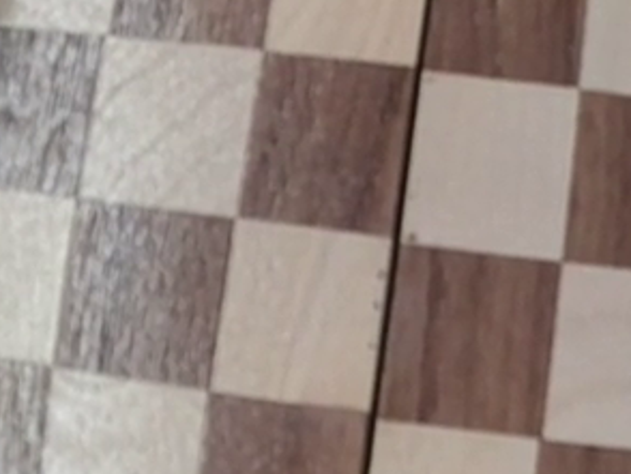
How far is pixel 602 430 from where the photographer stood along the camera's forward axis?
0.181 metres

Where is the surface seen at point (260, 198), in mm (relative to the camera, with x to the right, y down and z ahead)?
(-10, -7, 194)

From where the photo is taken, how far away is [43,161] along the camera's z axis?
0.201 m

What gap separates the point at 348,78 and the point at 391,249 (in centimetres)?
3.1

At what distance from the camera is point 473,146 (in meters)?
0.189

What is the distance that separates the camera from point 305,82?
195mm

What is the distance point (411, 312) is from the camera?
18.8cm

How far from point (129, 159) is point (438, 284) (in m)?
0.060

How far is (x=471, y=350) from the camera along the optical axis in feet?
0.609

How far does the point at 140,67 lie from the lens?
0.200 metres

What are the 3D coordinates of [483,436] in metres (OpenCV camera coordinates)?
(0.029, 0.034, 0.184)

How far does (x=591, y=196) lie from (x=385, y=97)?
0.132 feet

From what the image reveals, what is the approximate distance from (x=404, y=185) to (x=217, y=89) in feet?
0.125

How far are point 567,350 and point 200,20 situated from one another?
0.291 ft

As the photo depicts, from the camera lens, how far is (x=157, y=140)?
198 mm

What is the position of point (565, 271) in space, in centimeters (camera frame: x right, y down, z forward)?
(4.3, 0.6, 18.4)

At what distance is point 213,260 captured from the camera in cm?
19.4

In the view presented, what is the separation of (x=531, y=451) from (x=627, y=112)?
0.061 metres
